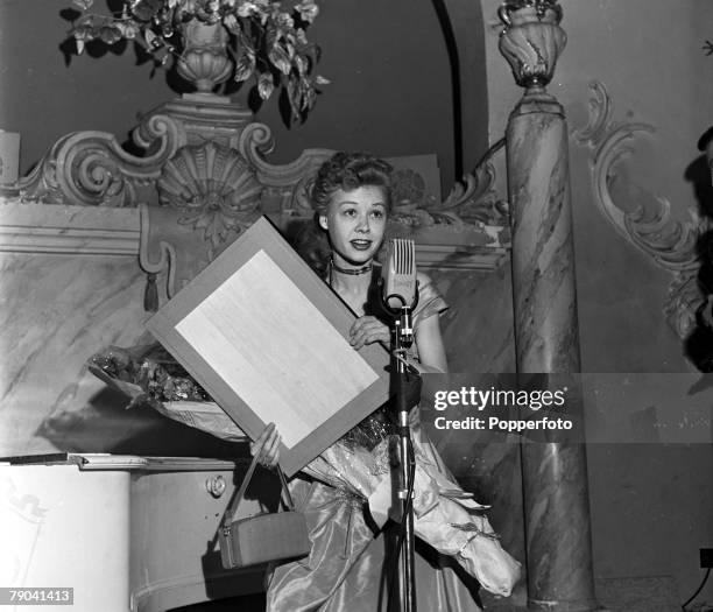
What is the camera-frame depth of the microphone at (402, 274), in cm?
262.5
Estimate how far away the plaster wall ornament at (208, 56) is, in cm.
485.5
